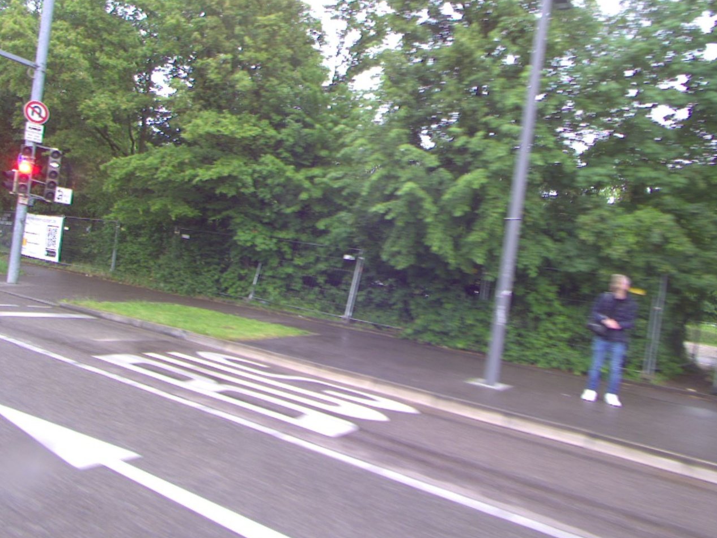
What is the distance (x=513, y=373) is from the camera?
34.3 feet

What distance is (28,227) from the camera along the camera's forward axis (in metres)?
23.3

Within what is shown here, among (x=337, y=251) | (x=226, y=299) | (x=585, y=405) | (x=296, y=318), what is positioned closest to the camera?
(x=585, y=405)

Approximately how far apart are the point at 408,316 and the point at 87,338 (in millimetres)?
7788

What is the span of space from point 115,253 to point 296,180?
917 centimetres

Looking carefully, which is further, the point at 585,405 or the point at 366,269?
the point at 366,269

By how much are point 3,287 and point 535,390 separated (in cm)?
1352

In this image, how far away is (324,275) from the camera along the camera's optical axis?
1696 centimetres

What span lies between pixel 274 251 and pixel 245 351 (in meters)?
7.29

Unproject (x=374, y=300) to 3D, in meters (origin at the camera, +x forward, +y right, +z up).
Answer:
(14.47, 0.43, -0.78)

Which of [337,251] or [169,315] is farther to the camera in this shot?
[337,251]

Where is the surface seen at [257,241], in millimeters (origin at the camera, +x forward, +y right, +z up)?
(15449, -2792, 718)

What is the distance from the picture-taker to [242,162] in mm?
15576

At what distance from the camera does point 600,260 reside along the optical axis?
11.7m

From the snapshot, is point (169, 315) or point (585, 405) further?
point (169, 315)

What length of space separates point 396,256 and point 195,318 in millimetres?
4657

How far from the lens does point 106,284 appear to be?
18296mm

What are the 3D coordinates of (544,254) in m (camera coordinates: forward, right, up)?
(11.51, 3.83, 0.29)

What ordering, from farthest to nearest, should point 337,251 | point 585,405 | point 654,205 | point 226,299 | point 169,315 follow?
point 226,299 → point 337,251 → point 169,315 → point 654,205 → point 585,405

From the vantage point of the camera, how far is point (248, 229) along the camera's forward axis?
1595 centimetres

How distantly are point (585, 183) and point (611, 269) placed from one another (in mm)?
1799

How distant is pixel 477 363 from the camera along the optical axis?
10915 millimetres

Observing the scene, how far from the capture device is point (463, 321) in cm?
1310
